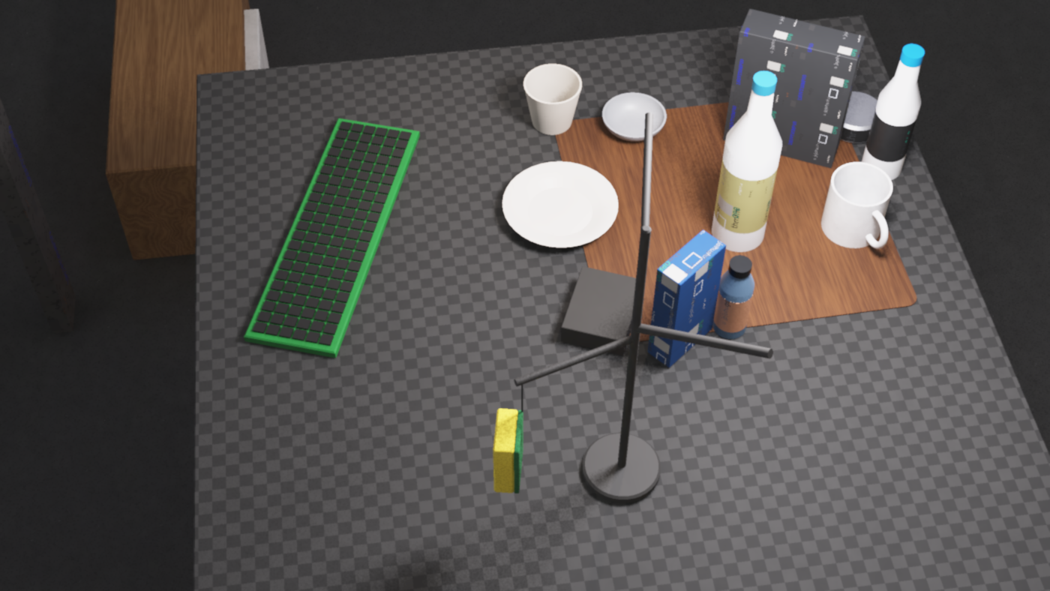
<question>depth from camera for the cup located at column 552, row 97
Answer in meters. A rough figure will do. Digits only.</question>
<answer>2.3</answer>
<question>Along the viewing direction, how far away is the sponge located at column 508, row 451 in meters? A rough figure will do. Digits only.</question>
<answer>1.6</answer>
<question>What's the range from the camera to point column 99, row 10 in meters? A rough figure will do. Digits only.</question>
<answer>3.8</answer>
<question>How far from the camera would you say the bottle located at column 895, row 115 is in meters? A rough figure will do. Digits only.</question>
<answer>2.1</answer>
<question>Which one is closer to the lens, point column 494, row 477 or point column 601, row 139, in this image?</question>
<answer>point column 494, row 477</answer>
